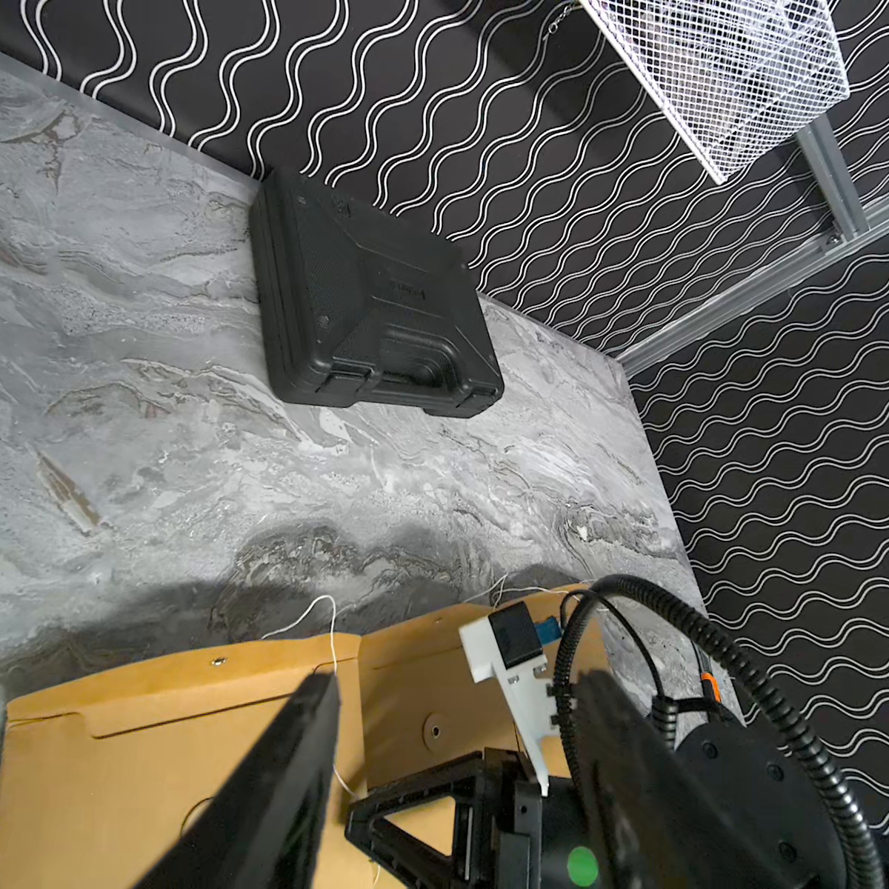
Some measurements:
The approach depth from the fingertips to the tool case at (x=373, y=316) is about 14 inches.
Compared with the jaws, the tool case is off to the left.
